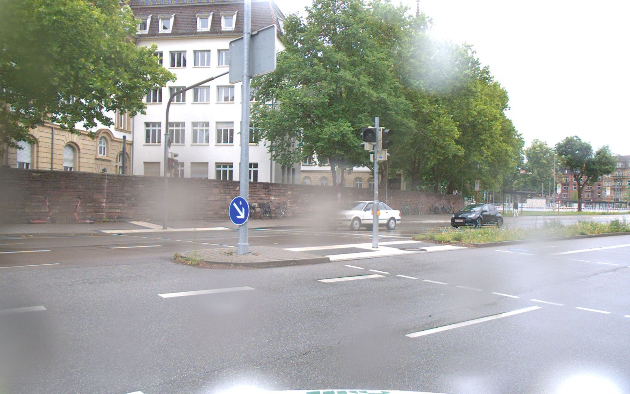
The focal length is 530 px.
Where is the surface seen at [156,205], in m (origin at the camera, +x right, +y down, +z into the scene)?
(-8.68, 0.57, 28.06)

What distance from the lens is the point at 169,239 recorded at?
17.1 meters

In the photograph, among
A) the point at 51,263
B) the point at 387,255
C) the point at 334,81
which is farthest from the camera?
the point at 334,81

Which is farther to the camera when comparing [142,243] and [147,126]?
[147,126]

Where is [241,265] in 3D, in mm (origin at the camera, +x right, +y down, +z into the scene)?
(-1533, 1322, 10283)

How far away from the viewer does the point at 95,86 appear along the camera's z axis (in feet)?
64.8

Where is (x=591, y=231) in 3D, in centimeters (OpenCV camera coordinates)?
(1131, 149, 2208)

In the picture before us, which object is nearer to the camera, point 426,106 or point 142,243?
point 142,243

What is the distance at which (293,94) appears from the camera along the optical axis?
3729 centimetres

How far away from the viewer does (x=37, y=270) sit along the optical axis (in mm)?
9078

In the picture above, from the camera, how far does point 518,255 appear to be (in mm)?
13935

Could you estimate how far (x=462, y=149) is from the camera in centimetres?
4904

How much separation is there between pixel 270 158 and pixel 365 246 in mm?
32432

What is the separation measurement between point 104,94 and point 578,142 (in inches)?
2842

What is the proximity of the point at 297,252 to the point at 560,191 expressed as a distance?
191 feet

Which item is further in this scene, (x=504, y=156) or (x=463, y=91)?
(x=504, y=156)

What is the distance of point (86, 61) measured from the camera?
19.8 meters

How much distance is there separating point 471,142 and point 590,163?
128 ft

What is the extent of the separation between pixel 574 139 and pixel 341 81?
54650 millimetres

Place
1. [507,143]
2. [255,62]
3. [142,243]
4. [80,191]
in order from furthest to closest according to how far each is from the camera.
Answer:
1. [507,143]
2. [80,191]
3. [142,243]
4. [255,62]

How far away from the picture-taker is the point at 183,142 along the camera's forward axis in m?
48.3

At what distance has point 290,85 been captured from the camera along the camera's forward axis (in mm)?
37192

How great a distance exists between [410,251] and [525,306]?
20.0ft
